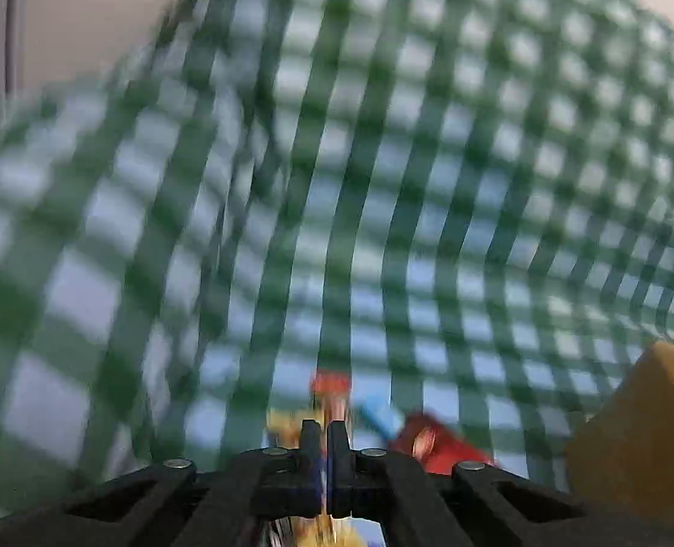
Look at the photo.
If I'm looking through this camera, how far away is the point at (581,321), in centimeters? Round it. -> 51 cm
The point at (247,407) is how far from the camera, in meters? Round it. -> 0.31 m
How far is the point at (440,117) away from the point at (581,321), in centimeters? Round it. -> 30 cm
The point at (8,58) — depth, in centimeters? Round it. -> 55 cm
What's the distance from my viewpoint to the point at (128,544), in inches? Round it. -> 2 in
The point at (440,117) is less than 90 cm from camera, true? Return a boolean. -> true
